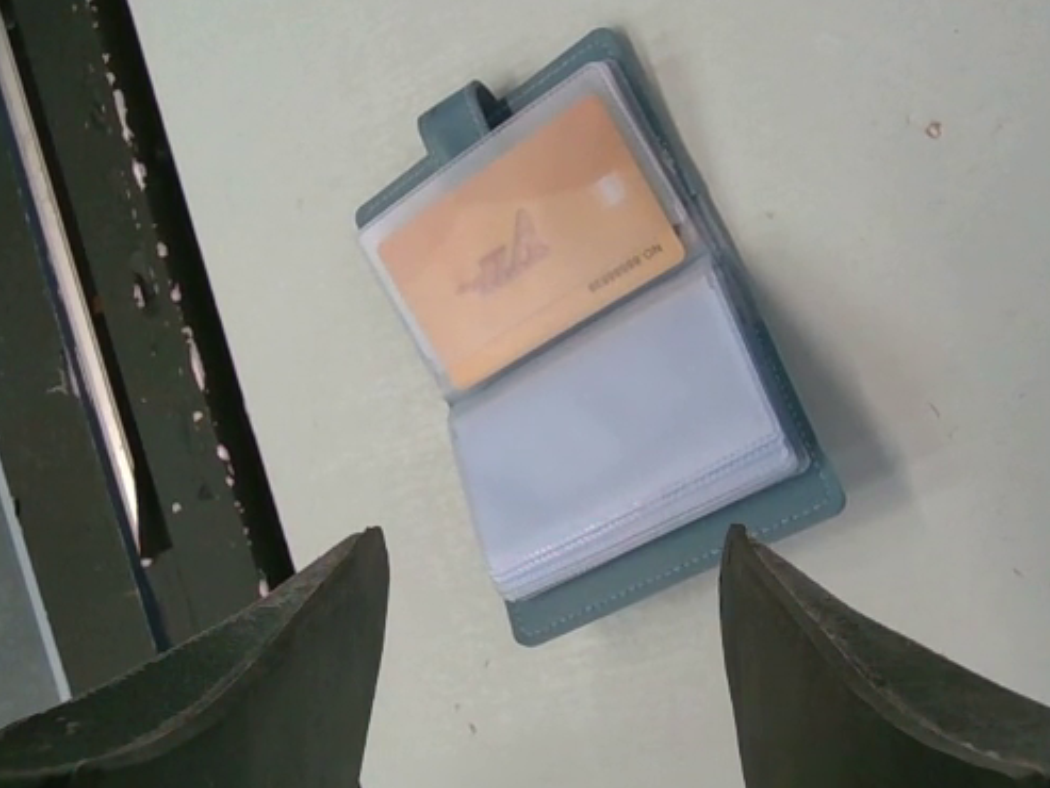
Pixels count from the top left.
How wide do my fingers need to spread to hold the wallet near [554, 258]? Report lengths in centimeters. My estimate is 10.1 centimeters.
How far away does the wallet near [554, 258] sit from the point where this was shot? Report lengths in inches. The wallet near [554, 258] sits about 10.8 inches away.
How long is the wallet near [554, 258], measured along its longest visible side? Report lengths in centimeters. It's 15.7 centimeters long.
